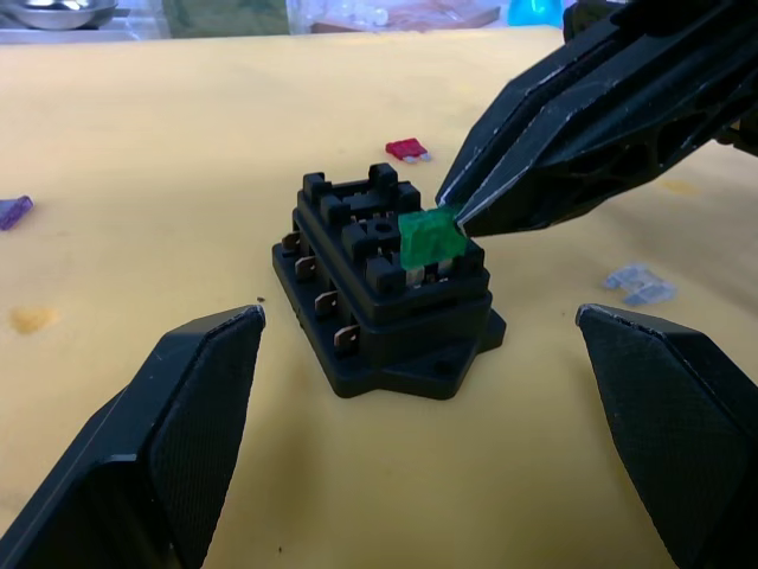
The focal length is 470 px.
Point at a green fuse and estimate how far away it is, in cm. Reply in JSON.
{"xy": [429, 236], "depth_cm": 10.5}
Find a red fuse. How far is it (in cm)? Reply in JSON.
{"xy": [405, 148], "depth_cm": 23.8}
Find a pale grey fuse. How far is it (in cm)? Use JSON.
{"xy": [637, 281], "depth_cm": 16.6}
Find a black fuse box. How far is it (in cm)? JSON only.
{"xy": [386, 279], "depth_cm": 10.8}
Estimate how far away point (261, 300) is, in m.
0.15
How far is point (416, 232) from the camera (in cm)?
10.3
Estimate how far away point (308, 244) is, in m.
0.14
